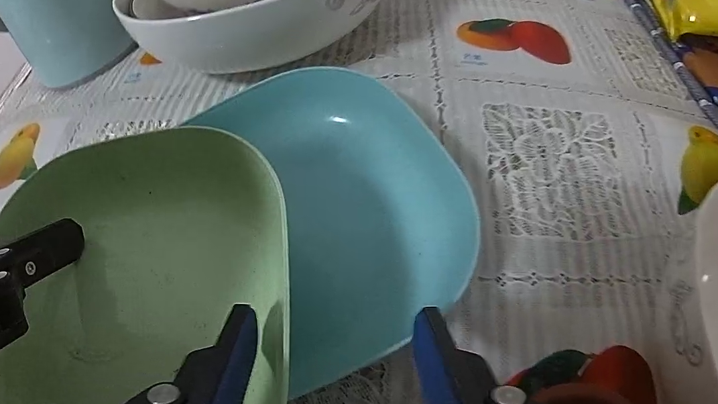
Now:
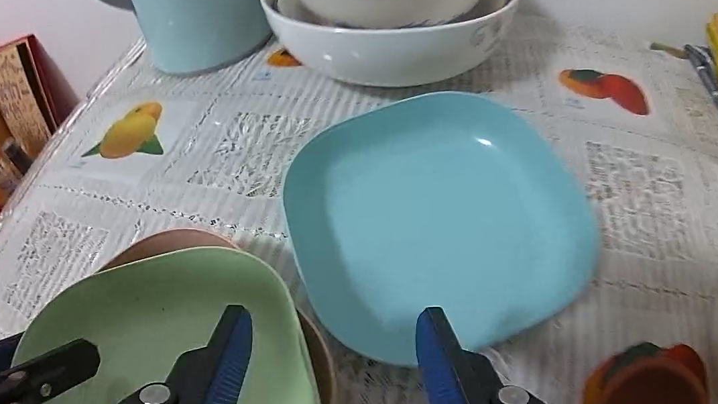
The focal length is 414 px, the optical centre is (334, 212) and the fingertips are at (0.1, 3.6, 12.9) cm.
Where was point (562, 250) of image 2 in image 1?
[439, 244]
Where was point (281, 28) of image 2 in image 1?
[132, 28]
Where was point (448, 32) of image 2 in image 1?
[295, 0]
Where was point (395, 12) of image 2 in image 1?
out of view
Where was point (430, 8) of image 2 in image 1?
out of view
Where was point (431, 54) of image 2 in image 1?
[282, 28]
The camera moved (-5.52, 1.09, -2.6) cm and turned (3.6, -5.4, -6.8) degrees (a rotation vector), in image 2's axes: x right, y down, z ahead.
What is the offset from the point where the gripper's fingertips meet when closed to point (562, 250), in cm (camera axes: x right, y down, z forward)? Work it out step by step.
Match in image 1: (439, 244)
Lens distortion: too large to triangulate
Estimated depth: about 17.6 cm
Right of the camera: about 10.9 cm
Down from the camera: about 1.8 cm
From the fingertips = (right, down, depth) - fingertips = (10.9, 1.8, 17.6) - (0.1, 3.6, 12.9) = (10.8, -1.8, 4.7) cm
Would closing now pinch that exact spot? no
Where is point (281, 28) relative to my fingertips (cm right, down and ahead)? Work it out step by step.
Match in image 1: (132, 28)
Lens distortion: too large to triangulate
Estimated depth: about 25.2 cm
Right of the camera: about -3.5 cm
Down from the camera: about -12.1 cm
From the fingertips = (right, down, depth) - fingertips = (-3.5, -12.1, 25.2) - (0.1, 3.6, 12.9) = (-3.6, -15.7, 12.3) cm
Would closing now pinch that exact spot? no
